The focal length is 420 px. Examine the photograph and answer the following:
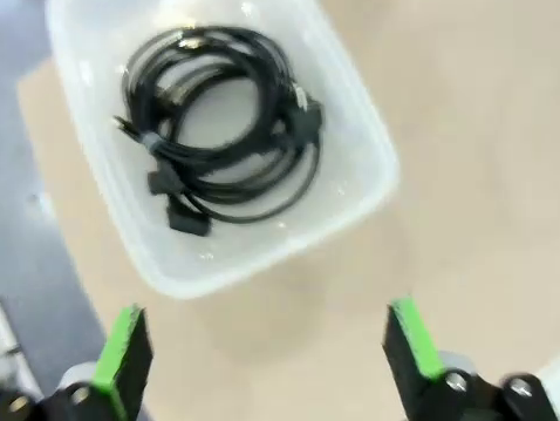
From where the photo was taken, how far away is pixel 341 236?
0.411 metres

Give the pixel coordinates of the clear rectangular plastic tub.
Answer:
(366, 140)

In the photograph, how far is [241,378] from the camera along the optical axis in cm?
40.2

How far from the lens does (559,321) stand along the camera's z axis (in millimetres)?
391

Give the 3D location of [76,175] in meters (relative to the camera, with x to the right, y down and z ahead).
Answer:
(-0.224, -0.038, 0.431)

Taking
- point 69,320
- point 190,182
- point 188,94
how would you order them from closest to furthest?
point 190,182 < point 188,94 < point 69,320

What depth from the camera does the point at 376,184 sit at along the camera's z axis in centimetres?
30.7

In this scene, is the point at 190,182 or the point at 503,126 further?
the point at 503,126

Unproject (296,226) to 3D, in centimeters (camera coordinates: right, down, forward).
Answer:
(1.6, 1.6, 41.0)

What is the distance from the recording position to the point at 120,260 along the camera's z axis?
0.419 m

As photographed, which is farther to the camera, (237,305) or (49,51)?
(49,51)

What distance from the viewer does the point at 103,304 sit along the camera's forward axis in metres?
0.415

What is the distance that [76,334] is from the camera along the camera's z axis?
51.04 inches

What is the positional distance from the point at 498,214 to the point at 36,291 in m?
1.450

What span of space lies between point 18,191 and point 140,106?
131.0 cm

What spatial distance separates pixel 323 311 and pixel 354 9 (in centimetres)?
32.5

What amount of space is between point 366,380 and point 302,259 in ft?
0.455

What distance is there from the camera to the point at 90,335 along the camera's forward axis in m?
1.295
